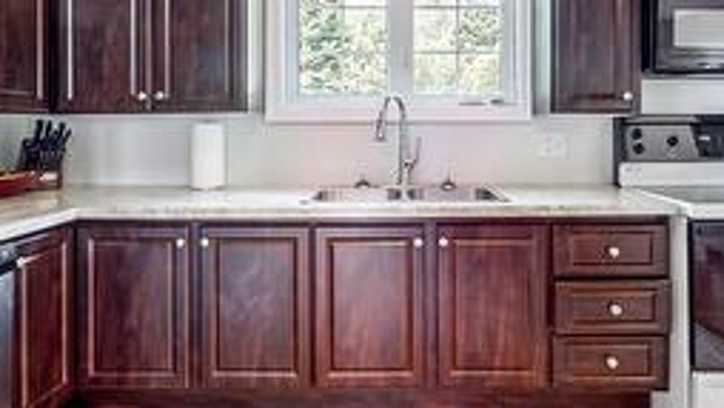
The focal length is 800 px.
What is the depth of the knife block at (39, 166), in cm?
339.8
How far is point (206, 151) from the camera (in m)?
3.42
